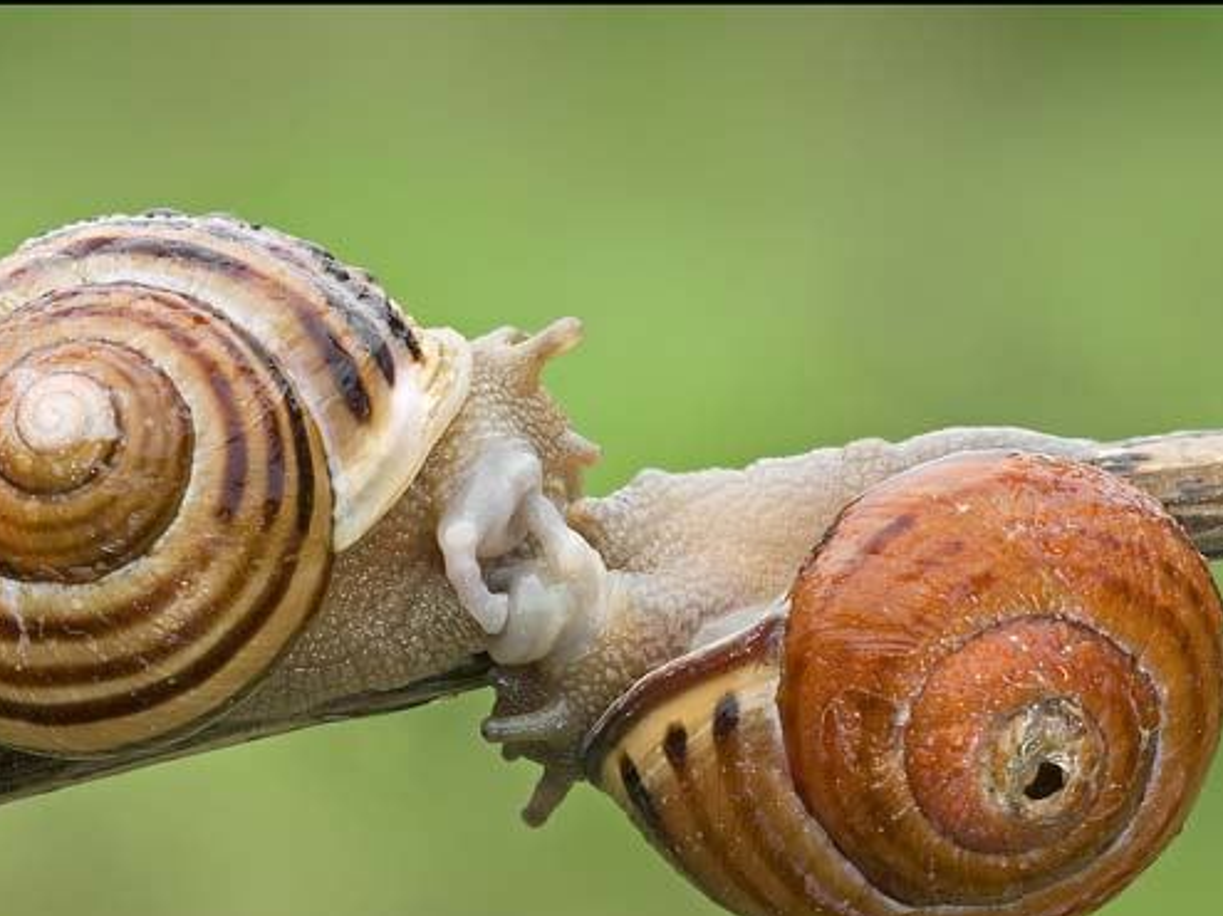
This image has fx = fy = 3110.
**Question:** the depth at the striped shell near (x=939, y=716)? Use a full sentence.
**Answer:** Measured from the camera, the striped shell near (x=939, y=716) is 10.8 centimetres away.

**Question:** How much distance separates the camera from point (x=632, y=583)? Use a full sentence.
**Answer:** The camera's distance to point (x=632, y=583) comes out to 12.1 centimetres.

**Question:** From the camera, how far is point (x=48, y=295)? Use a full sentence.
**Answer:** The camera is separated from point (x=48, y=295) by 11.1 centimetres.

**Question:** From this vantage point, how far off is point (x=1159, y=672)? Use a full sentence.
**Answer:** The distance between the lens and point (x=1159, y=672) is 10.8 centimetres.

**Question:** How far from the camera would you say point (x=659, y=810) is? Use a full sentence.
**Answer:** The range from the camera to point (x=659, y=810) is 11.4 centimetres.

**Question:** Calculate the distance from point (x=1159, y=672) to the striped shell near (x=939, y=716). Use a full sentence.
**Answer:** The striped shell near (x=939, y=716) lies at a distance from point (x=1159, y=672) of about 0.8 centimetres.

